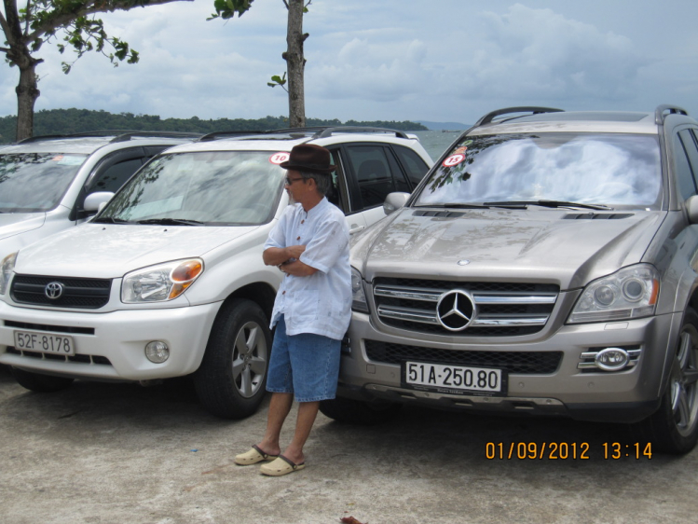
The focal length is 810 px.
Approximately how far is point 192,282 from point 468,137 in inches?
88.4

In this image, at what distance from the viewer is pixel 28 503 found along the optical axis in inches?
156

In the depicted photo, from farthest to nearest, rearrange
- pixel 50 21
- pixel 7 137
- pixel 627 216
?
1. pixel 7 137
2. pixel 50 21
3. pixel 627 216

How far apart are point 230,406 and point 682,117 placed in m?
3.69

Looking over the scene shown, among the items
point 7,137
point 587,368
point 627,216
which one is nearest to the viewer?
point 587,368

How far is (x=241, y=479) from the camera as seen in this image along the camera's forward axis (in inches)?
165

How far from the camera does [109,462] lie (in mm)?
4523

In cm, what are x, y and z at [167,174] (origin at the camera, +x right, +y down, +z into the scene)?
(-143, -69, 637)

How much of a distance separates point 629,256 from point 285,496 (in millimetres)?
2034

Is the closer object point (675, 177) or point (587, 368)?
point (587, 368)

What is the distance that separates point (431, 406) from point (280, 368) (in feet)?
2.88

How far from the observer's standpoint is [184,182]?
6187 mm

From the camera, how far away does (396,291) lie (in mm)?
4168

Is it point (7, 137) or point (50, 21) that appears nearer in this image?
point (50, 21)

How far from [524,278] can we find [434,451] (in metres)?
1.28

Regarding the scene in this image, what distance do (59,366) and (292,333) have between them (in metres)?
1.68

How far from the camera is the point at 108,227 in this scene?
5.86 meters

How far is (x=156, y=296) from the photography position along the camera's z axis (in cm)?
484

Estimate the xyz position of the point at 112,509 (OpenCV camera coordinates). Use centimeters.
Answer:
(-112, 118, 384)

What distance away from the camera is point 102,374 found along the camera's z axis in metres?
4.85

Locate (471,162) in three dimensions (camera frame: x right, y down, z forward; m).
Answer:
(0.82, -0.66, 5.41)

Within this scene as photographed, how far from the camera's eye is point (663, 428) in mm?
4075
